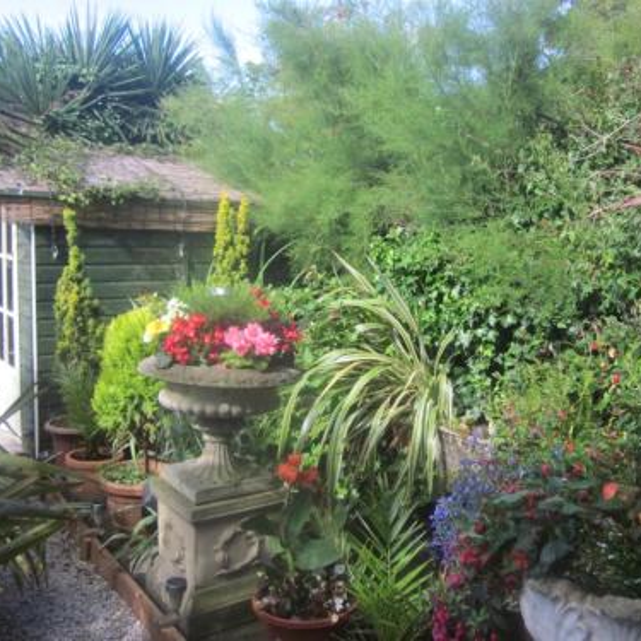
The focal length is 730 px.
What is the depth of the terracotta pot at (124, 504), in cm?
421.9
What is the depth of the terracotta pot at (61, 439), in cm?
512.5
